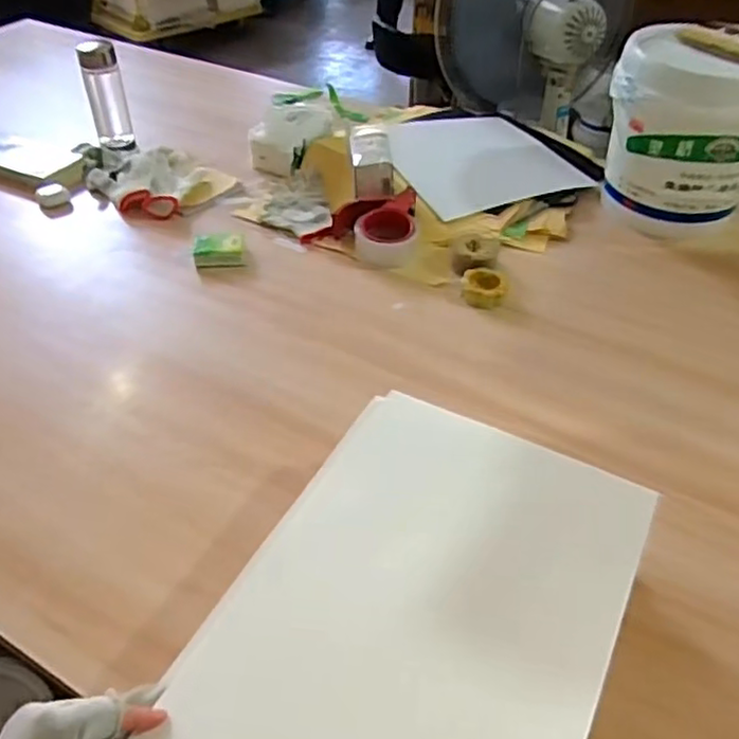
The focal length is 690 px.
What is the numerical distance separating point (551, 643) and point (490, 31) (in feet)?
4.043

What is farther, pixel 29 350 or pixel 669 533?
pixel 29 350

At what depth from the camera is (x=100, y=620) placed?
62.5cm

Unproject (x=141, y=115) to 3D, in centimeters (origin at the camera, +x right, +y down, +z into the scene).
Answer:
(-52.2, -58.0, 156.7)

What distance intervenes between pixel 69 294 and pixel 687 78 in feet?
2.978

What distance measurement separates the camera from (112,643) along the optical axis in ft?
1.981

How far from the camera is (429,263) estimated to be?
1.005 m

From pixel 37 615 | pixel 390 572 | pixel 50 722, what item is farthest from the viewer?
pixel 37 615

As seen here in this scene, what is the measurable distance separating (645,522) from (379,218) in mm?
607

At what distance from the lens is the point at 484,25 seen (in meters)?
1.356

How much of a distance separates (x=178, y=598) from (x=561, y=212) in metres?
0.835

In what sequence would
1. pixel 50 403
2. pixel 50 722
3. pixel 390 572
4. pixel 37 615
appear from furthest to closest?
pixel 50 403
pixel 37 615
pixel 390 572
pixel 50 722

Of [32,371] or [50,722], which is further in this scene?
[32,371]

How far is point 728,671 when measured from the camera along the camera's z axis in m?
0.574

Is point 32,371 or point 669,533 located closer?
point 669,533

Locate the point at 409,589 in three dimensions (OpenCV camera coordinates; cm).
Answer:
(3.1, 17.0, 53.1)

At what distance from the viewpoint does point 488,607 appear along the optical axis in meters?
0.514

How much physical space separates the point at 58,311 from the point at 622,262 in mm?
818

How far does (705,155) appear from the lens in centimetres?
98.2

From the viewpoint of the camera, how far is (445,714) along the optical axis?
18.35 inches

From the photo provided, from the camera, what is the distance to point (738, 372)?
90.4 cm

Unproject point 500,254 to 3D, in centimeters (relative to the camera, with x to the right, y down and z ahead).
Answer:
(19.9, -17.4, 104.1)

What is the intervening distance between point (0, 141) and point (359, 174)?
0.693 m
